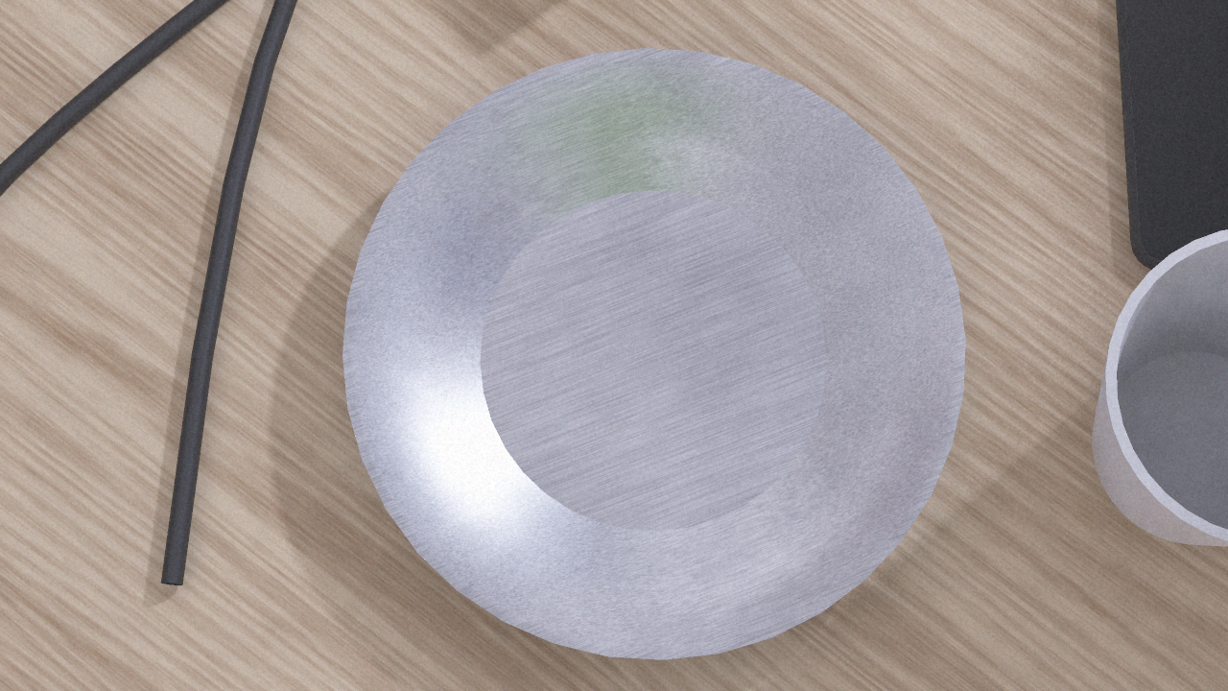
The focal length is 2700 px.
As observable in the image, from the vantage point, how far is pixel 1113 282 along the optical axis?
2.741 ft

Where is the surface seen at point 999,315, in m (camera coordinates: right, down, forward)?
(0.119, -0.009, 0.833)

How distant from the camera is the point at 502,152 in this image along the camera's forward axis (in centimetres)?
82.8

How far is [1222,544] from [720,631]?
14.7 centimetres

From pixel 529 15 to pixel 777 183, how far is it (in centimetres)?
9.7

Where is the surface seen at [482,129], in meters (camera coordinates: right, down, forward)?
(-0.040, -0.066, 0.825)

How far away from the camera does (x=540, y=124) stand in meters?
0.83

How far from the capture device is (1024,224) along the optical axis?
83.9 cm

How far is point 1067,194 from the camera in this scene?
0.84 meters

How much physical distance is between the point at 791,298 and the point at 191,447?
0.619 feet

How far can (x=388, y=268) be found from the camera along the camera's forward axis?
0.82m

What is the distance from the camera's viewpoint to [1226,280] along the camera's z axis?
769mm

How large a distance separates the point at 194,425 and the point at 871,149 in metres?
0.22

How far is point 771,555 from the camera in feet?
2.65
